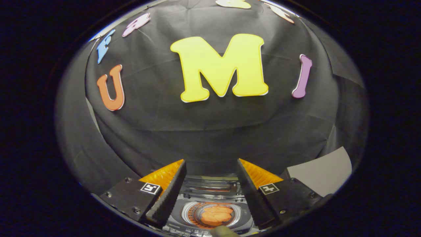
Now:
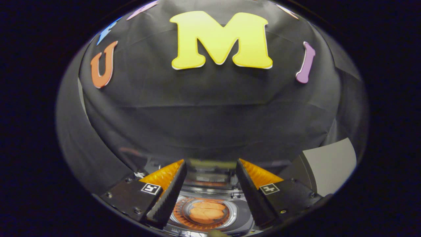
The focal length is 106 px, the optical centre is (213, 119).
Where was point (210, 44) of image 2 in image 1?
[212, 77]
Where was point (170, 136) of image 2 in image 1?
[183, 153]
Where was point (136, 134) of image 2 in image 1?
[151, 151]
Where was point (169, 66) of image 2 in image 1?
[179, 99]
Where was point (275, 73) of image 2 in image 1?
[272, 95]
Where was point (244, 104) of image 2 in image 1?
[245, 125]
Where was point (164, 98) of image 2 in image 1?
[177, 123]
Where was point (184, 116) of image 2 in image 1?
[195, 137]
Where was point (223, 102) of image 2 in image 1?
[227, 125]
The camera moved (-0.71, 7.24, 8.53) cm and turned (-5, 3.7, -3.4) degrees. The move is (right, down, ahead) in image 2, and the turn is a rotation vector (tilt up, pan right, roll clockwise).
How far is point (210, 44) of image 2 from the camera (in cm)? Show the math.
Match in image 1: (212, 77)
Lens distortion: too large to triangulate
Depth by eye ≈ 27.2 cm
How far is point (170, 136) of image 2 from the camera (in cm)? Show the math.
Match in image 1: (183, 153)
Lens distortion: too large to triangulate
Depth by eye ≈ 54.7 cm
